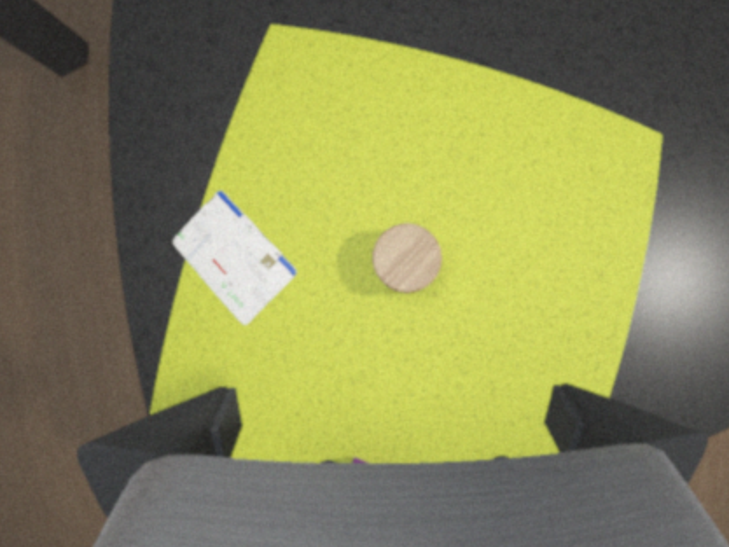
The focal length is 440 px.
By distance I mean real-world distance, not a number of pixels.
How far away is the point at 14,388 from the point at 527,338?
62.13 inches

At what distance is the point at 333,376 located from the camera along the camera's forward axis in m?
0.294

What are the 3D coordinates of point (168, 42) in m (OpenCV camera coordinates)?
(-0.170, -0.204, 0.325)

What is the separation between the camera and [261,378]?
29.8cm

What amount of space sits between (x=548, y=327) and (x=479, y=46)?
21.6 cm

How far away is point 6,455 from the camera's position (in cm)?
112.0

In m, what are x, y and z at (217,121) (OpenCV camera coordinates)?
(-0.113, -0.118, 0.315)

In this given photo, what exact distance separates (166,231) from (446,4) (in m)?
0.285

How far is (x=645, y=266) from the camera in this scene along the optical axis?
283mm

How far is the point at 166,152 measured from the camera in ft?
1.042

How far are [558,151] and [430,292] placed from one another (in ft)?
0.460

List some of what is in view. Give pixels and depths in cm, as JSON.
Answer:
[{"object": "cylinder", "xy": [406, 257], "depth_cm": 26.9}, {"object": "card", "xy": [233, 257], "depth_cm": 30.4}]

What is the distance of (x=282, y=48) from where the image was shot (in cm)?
31.3

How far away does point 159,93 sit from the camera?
32.2 centimetres

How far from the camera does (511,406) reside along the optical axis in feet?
0.928
